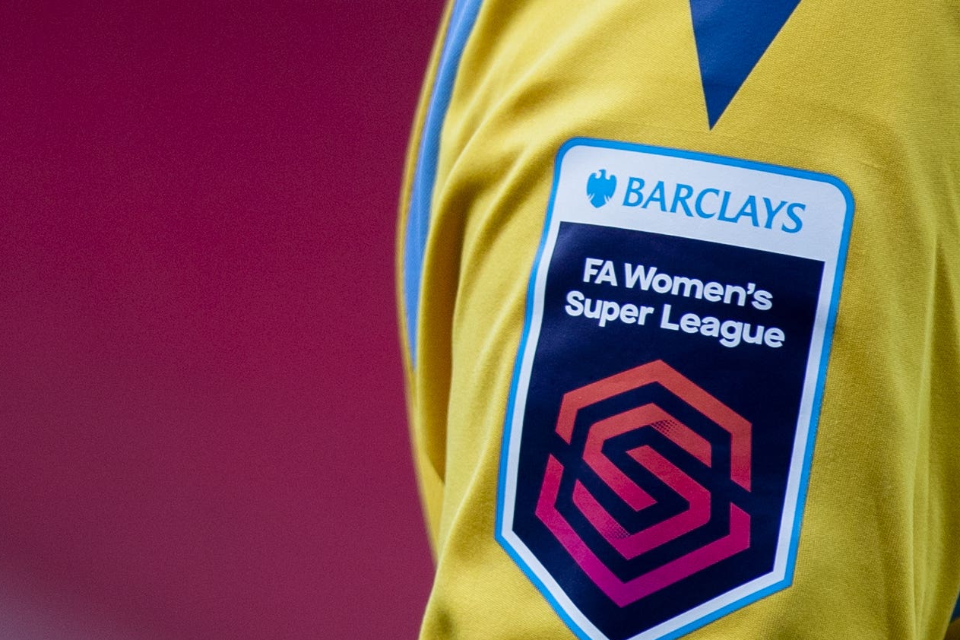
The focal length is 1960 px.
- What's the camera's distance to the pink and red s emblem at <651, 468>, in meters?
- Approximately 0.373 m.
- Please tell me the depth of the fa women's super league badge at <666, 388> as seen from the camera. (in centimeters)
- Roughly 37.2 cm from the viewpoint.
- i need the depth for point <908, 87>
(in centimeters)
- Roughly 38.2 cm from the viewpoint.
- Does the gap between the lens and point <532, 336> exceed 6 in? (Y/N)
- Y
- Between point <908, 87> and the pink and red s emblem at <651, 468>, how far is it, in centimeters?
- About 9.0 cm.
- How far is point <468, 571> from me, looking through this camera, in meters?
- Around 0.383 m.
